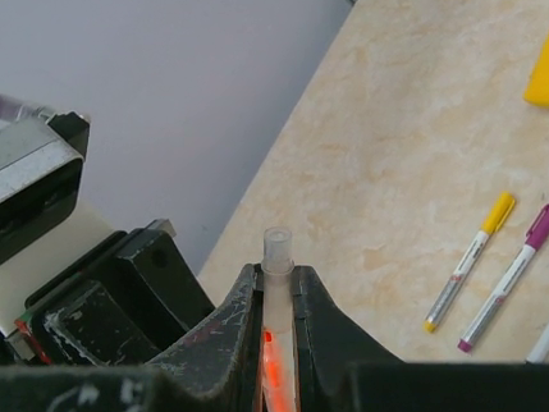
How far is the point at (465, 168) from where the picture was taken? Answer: About 19.4 inches from the camera.
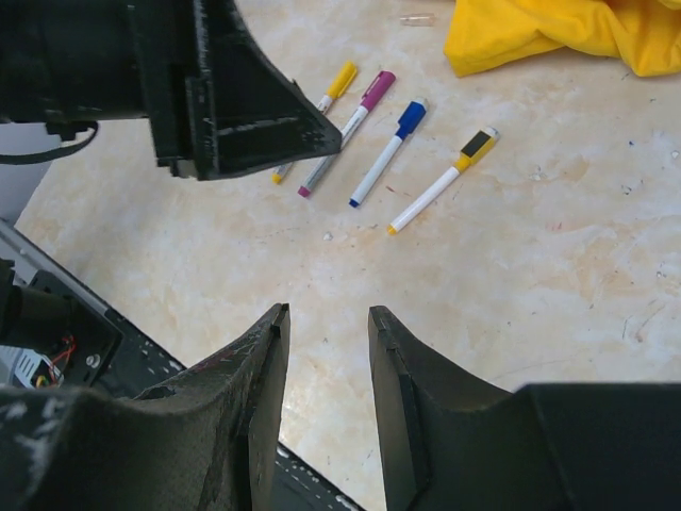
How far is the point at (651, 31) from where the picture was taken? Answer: About 11.0 inches from the camera.
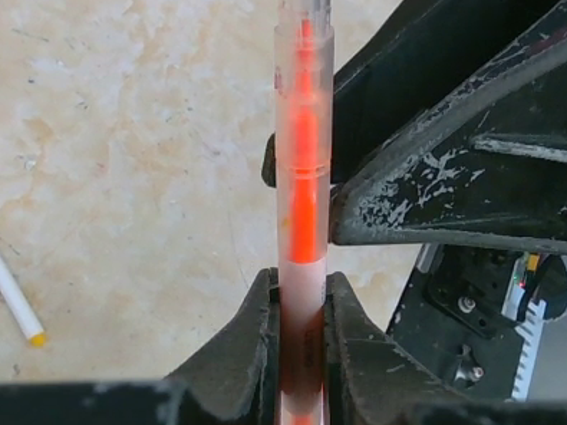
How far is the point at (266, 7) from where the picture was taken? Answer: About 20.0 inches from the camera.
